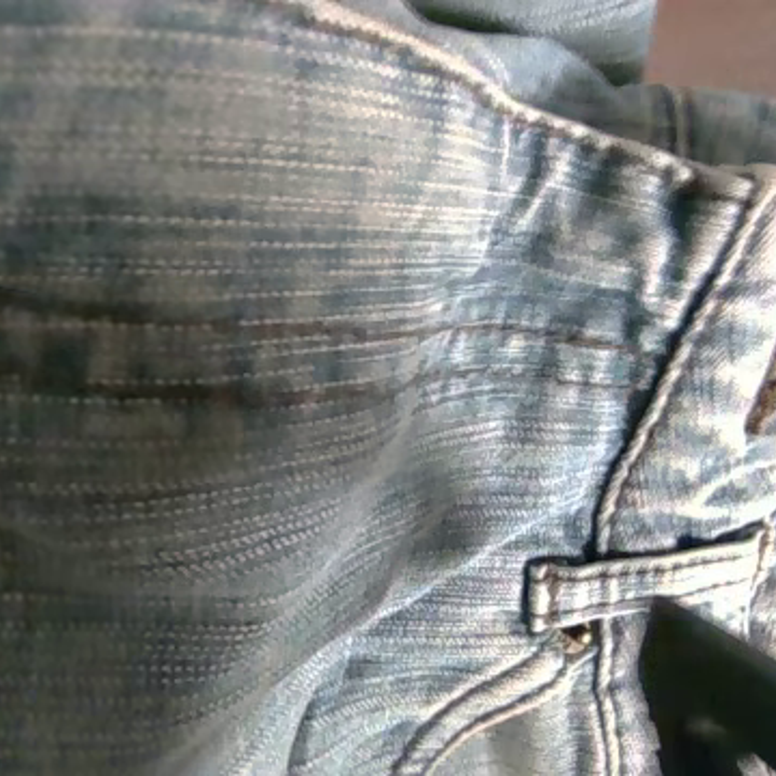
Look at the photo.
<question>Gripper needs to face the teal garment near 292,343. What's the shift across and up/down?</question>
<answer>Move the gripper 1 mm to the left and 46 mm up.</answer>
